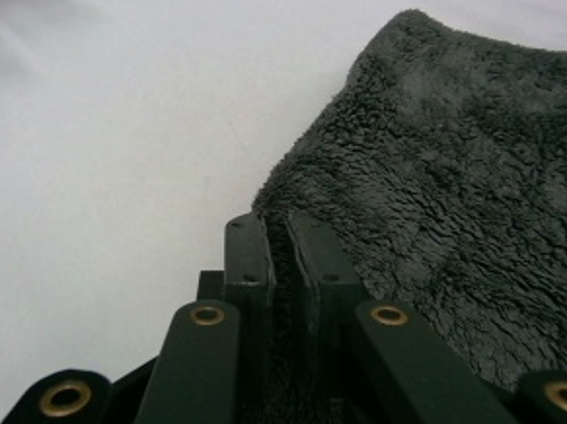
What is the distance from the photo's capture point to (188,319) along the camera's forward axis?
0.224ft

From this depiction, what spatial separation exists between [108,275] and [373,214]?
0.10 meters

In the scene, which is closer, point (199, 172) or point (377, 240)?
point (377, 240)

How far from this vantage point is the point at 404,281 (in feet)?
0.41

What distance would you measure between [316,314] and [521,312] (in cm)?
6.7

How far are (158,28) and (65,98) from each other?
0.07 meters

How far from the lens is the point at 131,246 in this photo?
0.534 ft

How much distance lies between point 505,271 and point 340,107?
8.3 cm

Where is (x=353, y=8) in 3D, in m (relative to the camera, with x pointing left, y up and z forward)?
(-0.037, 0.108, 0.232)

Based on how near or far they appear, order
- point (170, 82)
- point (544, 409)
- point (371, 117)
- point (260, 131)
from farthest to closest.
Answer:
1. point (170, 82)
2. point (260, 131)
3. point (371, 117)
4. point (544, 409)

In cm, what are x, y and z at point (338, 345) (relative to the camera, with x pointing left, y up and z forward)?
(-1.0, -2.4, 7.8)

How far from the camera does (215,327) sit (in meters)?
0.07

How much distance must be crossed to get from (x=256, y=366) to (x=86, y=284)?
10.5cm

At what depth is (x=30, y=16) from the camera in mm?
254

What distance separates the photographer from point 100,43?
0.23 metres

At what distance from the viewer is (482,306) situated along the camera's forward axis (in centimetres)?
11.9

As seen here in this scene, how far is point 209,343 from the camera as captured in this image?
6.3 cm

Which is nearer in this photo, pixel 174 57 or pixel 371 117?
pixel 371 117

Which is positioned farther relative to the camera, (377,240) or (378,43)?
(378,43)

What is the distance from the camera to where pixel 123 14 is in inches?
9.71

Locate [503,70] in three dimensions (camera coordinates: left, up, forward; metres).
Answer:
(-0.086, 0.055, 0.177)

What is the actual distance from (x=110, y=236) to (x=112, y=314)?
0.110 ft

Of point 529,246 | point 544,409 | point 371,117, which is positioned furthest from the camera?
point 371,117
